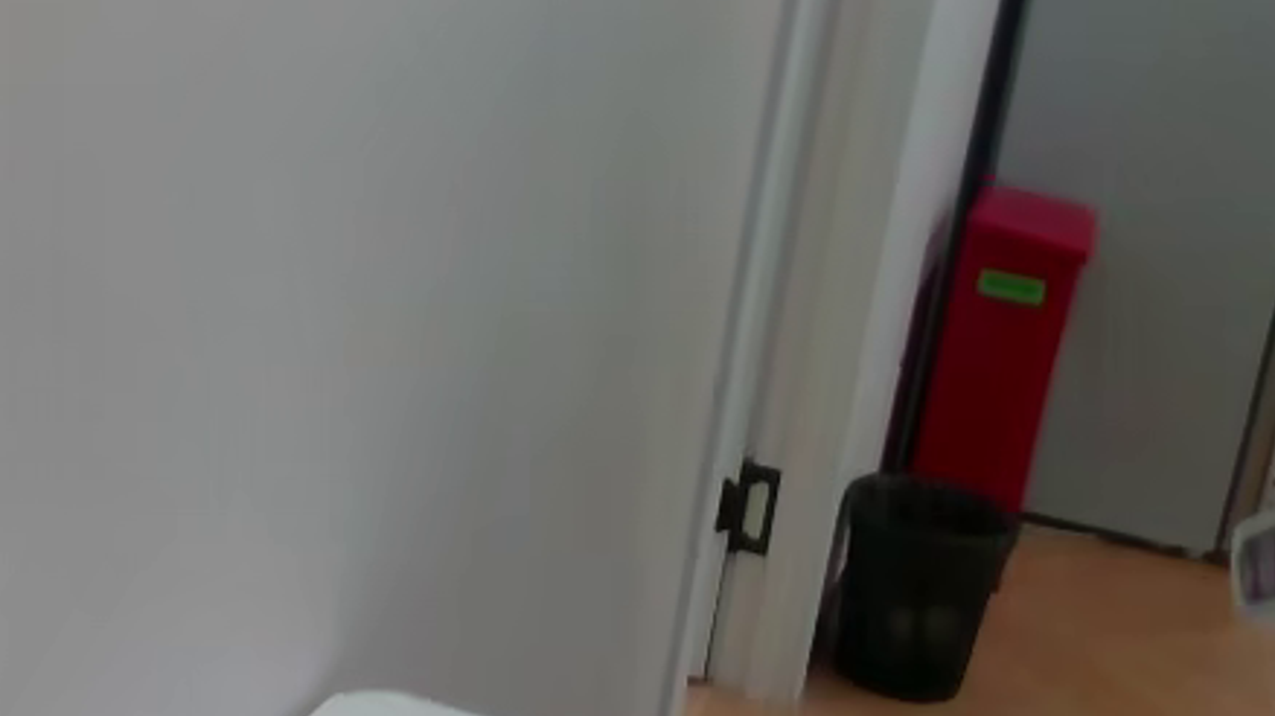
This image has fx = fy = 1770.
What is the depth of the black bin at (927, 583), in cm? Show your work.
True size ≈ 30.4 cm
Edges: (867, 690), (944, 480)
Size in the image = √((944 − 867)² + (690 − 480)²) = 224 px
Distance from the camera = focal length × true size ÷ size in the image = 1770 × 30.4 ÷ 224 = 240.2 cm
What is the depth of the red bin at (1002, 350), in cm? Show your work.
True size ≈ 18.0 cm
Edges: (940, 327), (1058, 360)
Size in the image = √((1058 − 940)² + (360 − 327)²) = 123 px
Distance from the camera = focal length × true size ÷ size in the image = 1770 × 18.0 ÷ 123 = 259.0 cm
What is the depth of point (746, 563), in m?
2.215
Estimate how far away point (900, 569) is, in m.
2.291
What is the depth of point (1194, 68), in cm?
269.5
